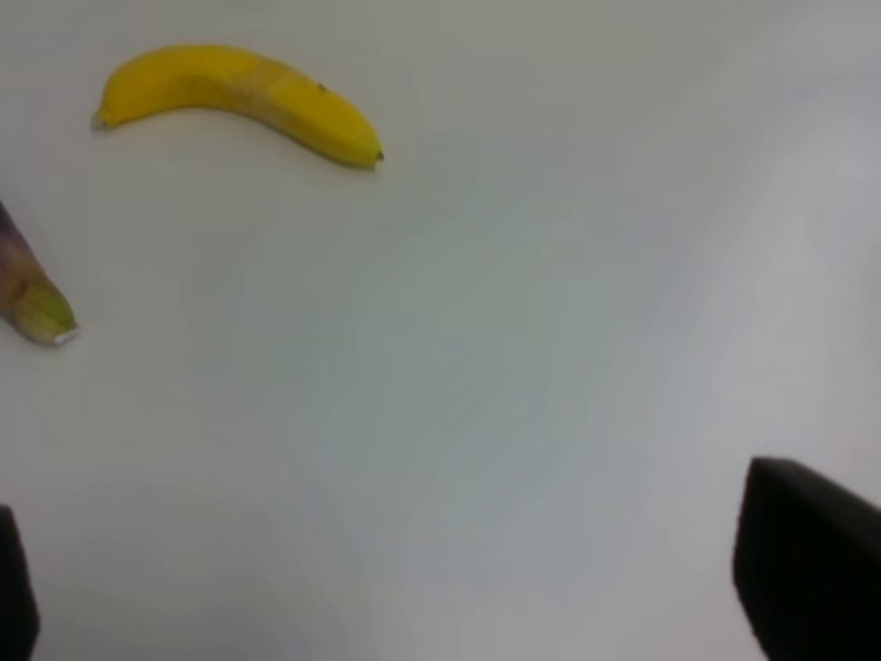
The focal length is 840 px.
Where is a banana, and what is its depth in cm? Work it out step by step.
Location: (230, 79)
Opposite edges: (108, 79), (363, 117)
Apparent size = sqrt((363 - 108)^2 + (117 - 79)^2) = 258 px
Physical size: about 15.1 cm
Depth = focal length * physical size / apparent size = 840 * 15.1 / 258 = 49.2 cm
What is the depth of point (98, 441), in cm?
40.5
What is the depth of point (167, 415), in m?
0.413
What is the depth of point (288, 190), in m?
0.493
